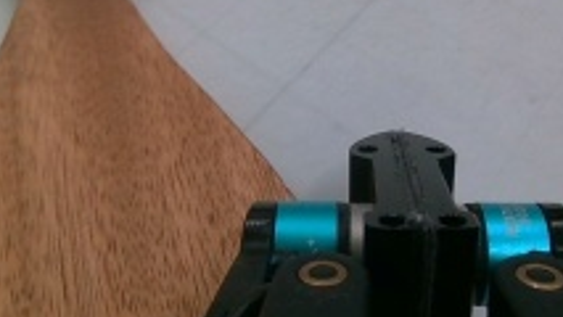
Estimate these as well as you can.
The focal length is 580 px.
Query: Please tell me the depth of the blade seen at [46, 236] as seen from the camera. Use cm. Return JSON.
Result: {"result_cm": 10.2}
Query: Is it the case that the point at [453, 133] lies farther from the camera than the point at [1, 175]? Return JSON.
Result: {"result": true}
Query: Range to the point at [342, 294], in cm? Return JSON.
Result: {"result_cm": 6.3}
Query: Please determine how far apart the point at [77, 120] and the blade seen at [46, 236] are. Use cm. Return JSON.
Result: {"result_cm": 2.3}
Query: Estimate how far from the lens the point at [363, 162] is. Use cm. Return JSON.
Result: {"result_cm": 8.8}
